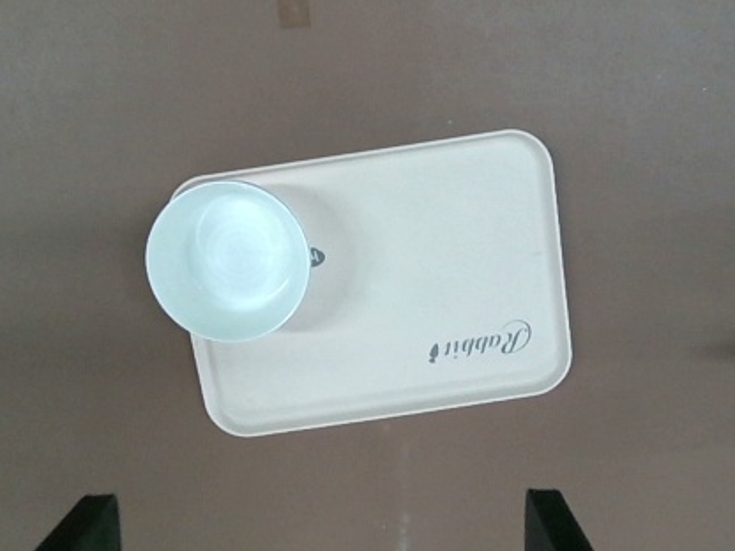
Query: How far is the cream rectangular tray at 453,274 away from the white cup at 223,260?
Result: ~0.184m
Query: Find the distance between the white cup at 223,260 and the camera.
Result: ~0.540m
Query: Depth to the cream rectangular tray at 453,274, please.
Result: ~0.559m
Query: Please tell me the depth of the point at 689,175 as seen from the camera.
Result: ~0.544m
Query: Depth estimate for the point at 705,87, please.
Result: ~0.529m
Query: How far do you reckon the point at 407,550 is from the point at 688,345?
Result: ~0.301m
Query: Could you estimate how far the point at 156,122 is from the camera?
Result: ~0.534m
